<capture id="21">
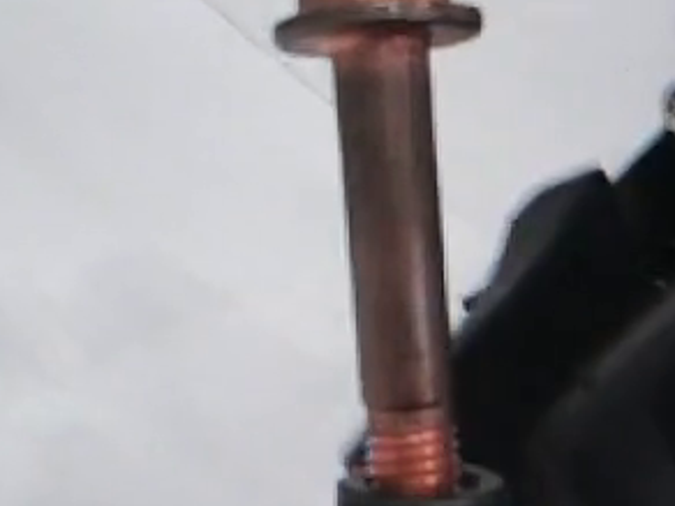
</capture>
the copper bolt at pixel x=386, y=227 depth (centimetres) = 10.5
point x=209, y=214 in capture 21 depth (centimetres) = 53.0
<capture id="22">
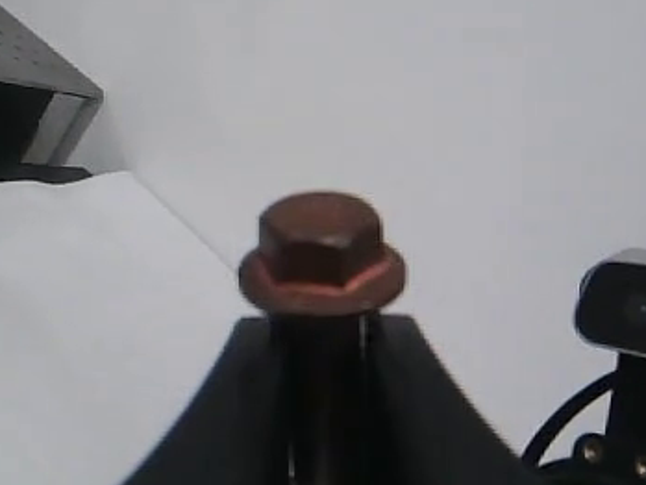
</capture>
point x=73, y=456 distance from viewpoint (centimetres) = 46.6
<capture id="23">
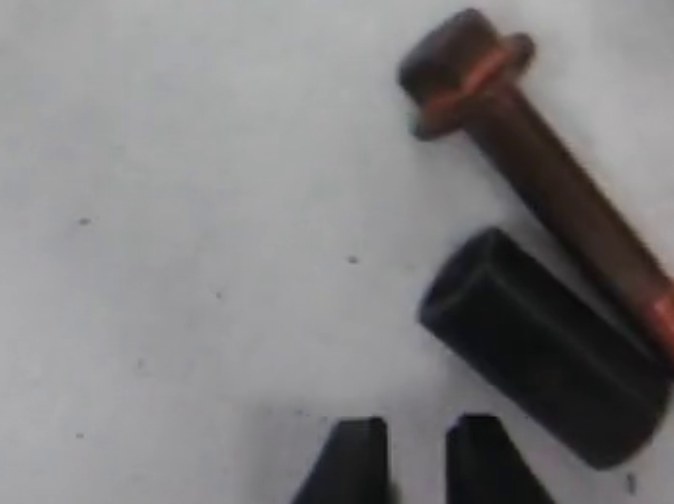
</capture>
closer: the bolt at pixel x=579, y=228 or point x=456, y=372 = bolt at pixel x=579, y=228
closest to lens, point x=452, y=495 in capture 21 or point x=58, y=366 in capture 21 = point x=452, y=495 in capture 21
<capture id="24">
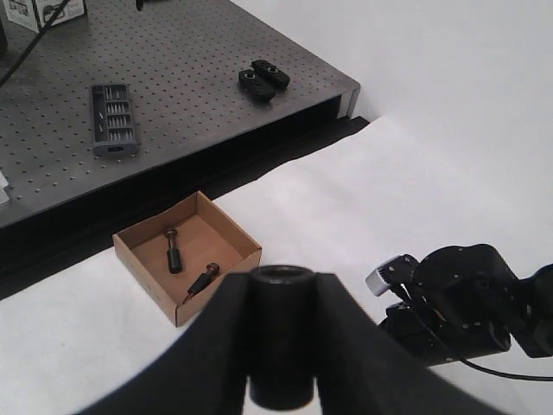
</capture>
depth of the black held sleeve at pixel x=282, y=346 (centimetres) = 10.7
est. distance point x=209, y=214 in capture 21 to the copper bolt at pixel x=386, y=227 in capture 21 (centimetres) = 43.1
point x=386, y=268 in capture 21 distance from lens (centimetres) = 10.5
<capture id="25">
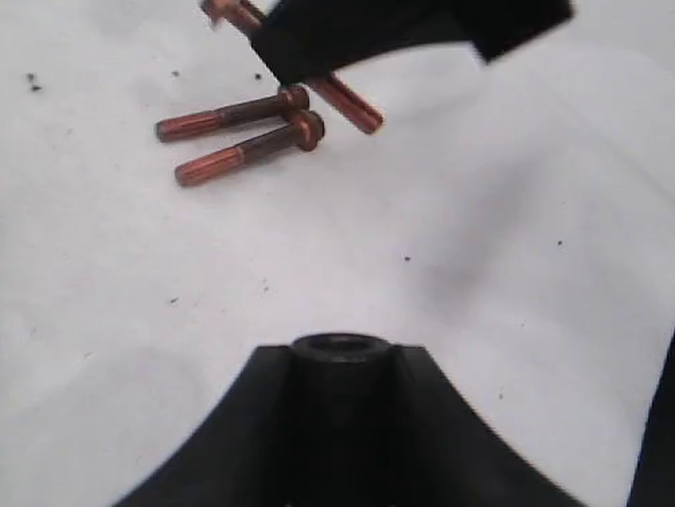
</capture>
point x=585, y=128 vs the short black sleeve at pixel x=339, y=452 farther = point x=585, y=128
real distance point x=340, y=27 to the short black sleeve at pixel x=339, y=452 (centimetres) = 13.0
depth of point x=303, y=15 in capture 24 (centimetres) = 103.0
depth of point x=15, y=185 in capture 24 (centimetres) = 61.4
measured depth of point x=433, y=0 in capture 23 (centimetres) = 12.9
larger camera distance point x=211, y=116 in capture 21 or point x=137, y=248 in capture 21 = point x=211, y=116 in capture 21
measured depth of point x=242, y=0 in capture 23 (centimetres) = 13.2
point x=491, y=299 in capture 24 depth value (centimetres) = 37.4
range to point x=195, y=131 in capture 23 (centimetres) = 14.0
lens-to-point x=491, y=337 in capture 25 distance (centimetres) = 27.3
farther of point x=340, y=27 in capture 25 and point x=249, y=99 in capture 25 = point x=249, y=99 in capture 25
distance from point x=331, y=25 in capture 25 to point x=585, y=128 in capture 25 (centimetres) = 23.3
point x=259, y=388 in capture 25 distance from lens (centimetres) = 9.9
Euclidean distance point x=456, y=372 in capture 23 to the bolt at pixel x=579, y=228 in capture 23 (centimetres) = 3.4
